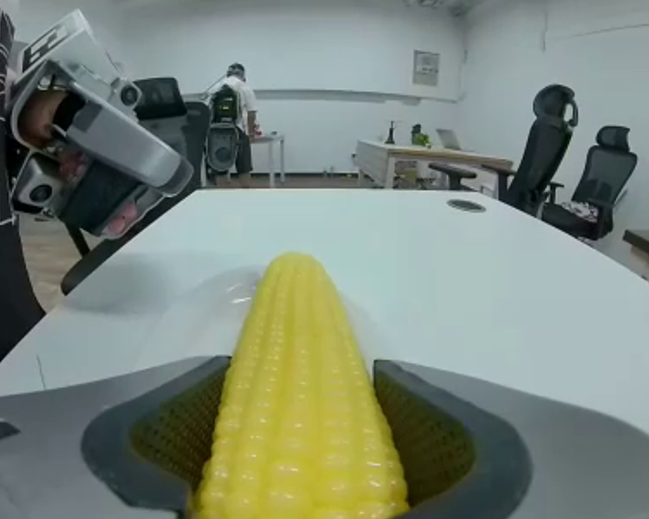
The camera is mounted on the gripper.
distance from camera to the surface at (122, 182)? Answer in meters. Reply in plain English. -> The surface at (122, 182) has a depth from the camera of 0.138 meters.
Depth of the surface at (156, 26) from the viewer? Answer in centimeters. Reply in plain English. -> From the lens, the surface at (156, 26) is about 283.6 centimeters away.
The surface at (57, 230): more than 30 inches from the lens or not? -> yes
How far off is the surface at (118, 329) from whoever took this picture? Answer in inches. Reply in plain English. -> Seen from the camera, the surface at (118, 329) lies at a depth of 5.6 inches.
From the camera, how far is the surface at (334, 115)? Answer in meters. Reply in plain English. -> The surface at (334, 115) sits 3.885 meters from the camera.
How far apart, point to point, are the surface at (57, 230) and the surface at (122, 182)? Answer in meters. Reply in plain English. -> The surface at (57, 230) and the surface at (122, 182) are 3.490 meters apart.
